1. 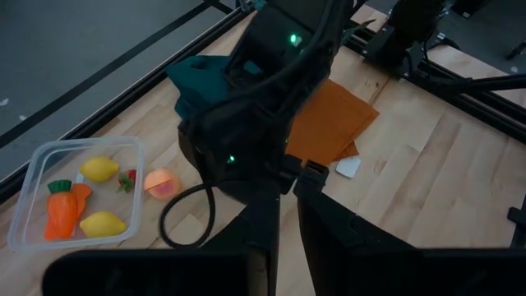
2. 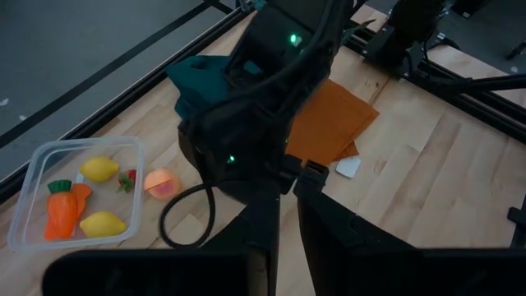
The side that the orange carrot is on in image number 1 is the left.
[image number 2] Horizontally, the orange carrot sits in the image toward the left.
